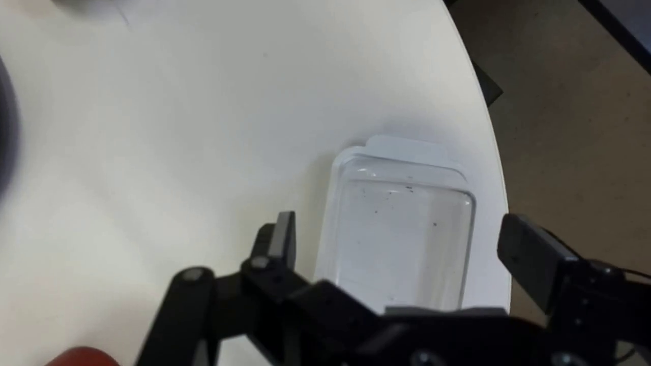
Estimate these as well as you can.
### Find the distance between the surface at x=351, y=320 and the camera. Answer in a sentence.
The depth of the surface at x=351, y=320 is 0.086 m.

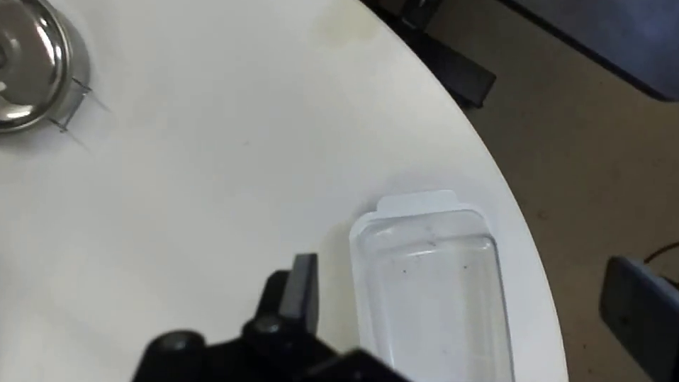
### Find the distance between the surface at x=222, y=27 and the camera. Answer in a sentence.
The depth of the surface at x=222, y=27 is 0.377 m.

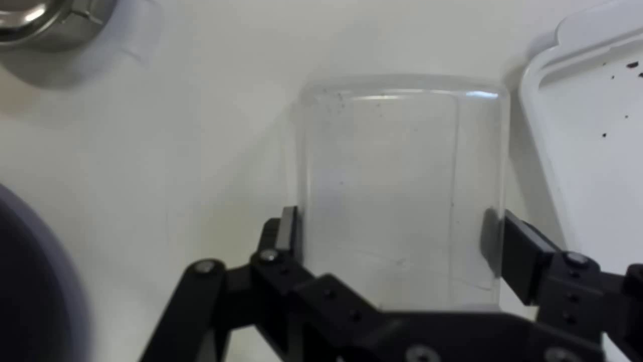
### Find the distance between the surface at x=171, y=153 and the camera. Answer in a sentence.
The depth of the surface at x=171, y=153 is 0.218 m.

